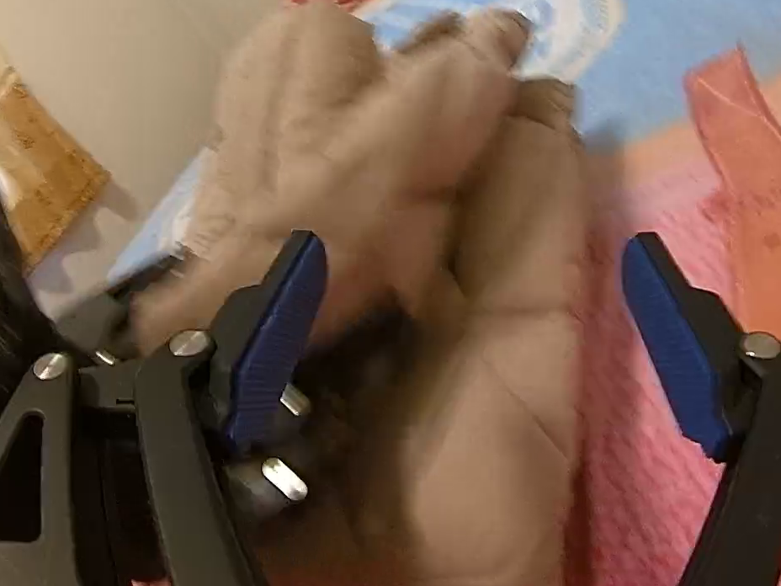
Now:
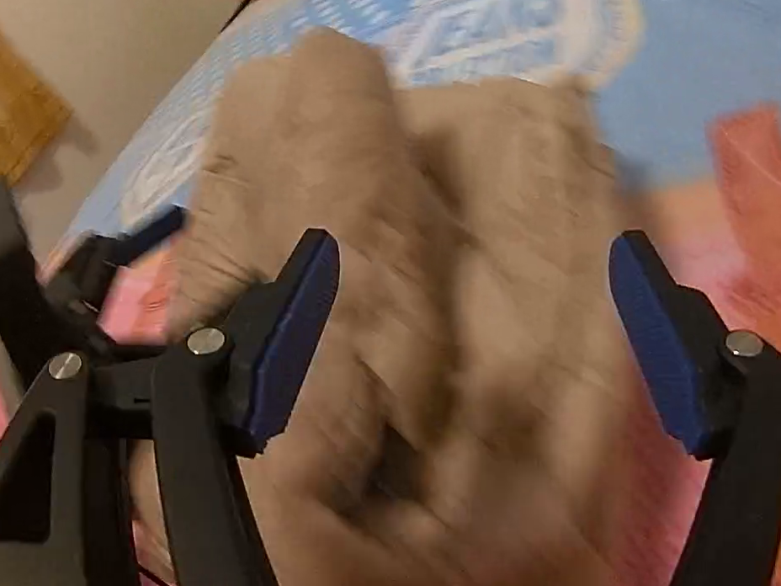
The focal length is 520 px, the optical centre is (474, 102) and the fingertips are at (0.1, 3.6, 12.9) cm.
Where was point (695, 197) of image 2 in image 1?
[671, 138]
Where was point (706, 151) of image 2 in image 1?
[681, 99]
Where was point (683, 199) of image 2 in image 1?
[660, 142]
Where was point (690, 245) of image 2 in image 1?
[666, 178]
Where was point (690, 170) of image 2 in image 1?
[666, 117]
